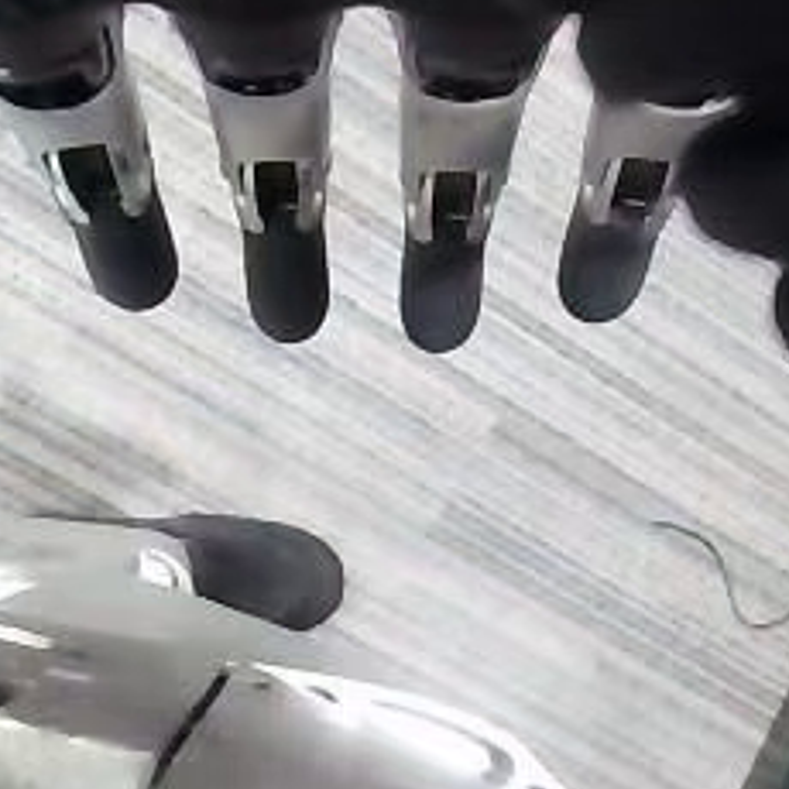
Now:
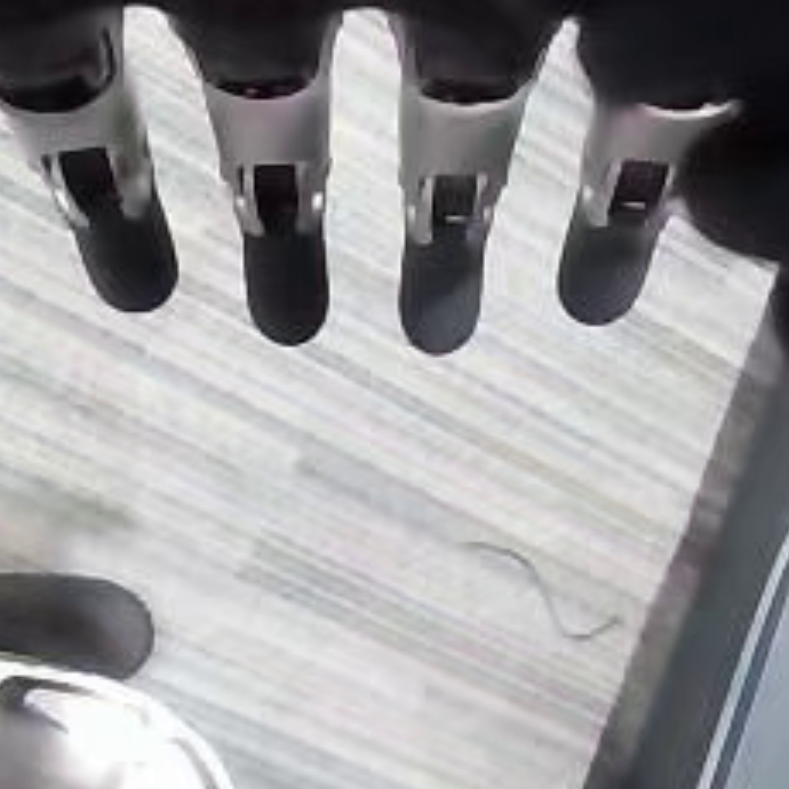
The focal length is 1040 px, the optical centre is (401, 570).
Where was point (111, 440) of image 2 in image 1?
[319, 391]
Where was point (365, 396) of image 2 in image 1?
[564, 365]
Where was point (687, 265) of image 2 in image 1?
out of view
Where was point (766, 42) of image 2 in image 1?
on the gripper
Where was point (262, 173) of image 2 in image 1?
on the gripper
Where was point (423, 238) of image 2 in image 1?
on the gripper
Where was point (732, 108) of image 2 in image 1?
on the gripper
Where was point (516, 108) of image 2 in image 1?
on the gripper
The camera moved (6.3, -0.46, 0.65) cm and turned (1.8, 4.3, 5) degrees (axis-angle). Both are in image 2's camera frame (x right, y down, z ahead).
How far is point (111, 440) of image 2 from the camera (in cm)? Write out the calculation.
In image 1: (319, 391)
Lens distortion: small
With the camera's turn undone = (319, 391) rotated by (-1.8, -4.3, -5) degrees = (227, 434)
Shift in x = 227 - 111 = 116 px
Pixels from centre = 227 - 401 = -174 px
Depth = (focal length · move right - pixels from centre · move ahead) / shift = (1040 · 6.3 - (-174) · 0.65) / 116 = (6552 - (-113.1)) / 116 = 6665.1 / 116 = 57.5 cm
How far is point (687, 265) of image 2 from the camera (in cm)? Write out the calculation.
In image 1: out of view, so can't triangulate
Depth ≈ 67.8 cm
